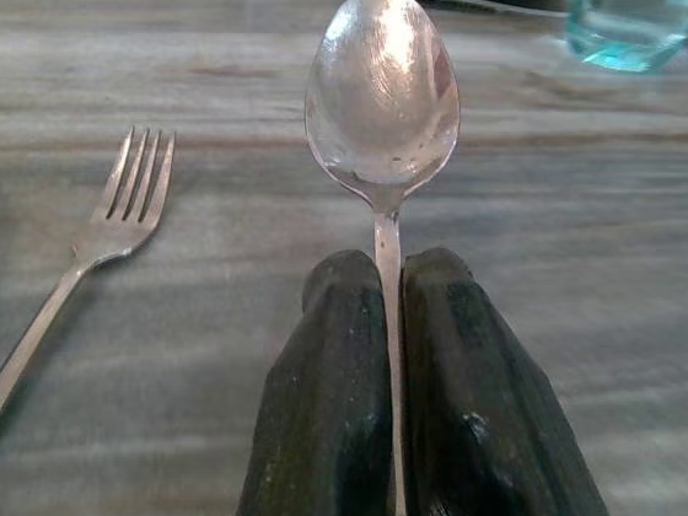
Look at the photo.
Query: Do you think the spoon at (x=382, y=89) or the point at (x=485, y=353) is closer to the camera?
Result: That would be the point at (x=485, y=353).
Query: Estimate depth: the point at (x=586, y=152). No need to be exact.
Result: Estimated at 21 cm.
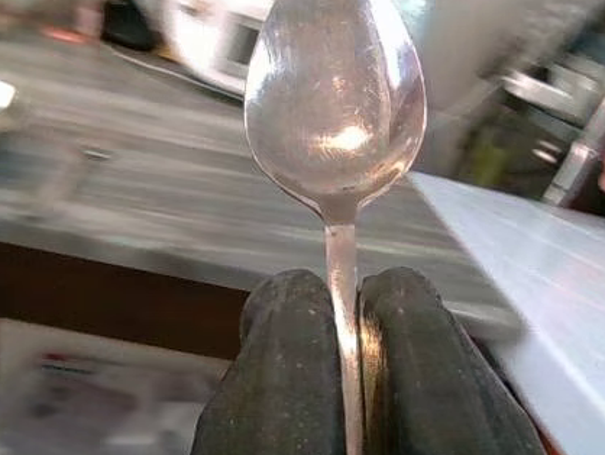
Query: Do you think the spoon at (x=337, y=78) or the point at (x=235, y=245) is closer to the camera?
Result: That would be the spoon at (x=337, y=78).
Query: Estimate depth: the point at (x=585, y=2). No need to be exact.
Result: Estimated at 82 cm.
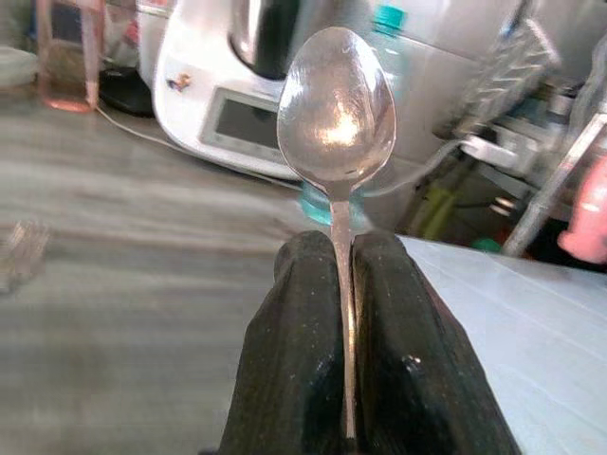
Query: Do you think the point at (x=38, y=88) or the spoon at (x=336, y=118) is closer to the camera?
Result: That would be the spoon at (x=336, y=118).
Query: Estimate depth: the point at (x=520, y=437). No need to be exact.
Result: Estimated at 23 cm.
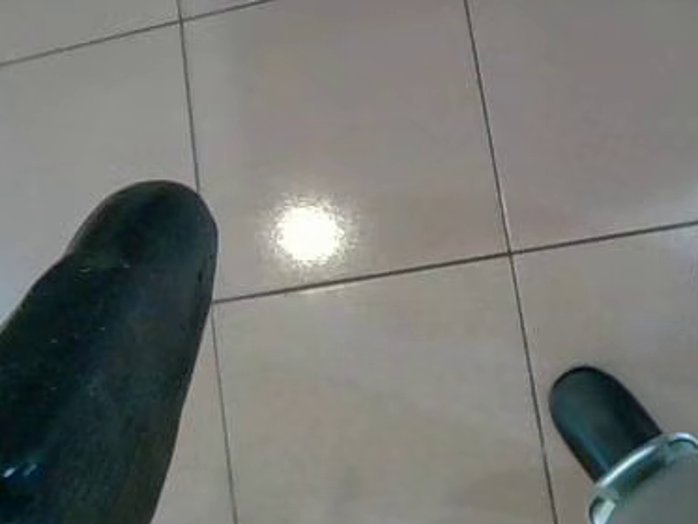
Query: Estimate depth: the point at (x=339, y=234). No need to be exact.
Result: Estimated at 72 cm.
